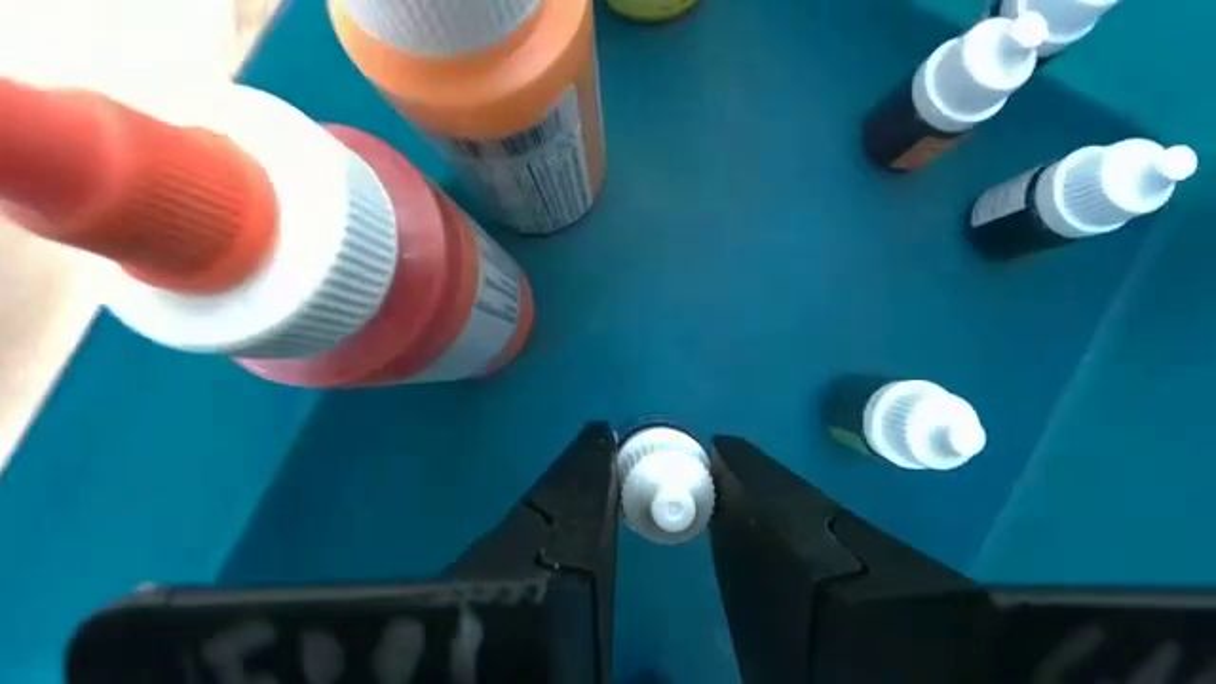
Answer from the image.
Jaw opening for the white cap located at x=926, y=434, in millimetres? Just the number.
22
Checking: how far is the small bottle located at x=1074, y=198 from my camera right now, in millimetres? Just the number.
123
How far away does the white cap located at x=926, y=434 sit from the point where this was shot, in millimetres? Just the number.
115
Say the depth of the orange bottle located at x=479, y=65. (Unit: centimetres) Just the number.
7.7
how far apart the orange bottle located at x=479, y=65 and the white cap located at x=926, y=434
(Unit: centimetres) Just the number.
9.9
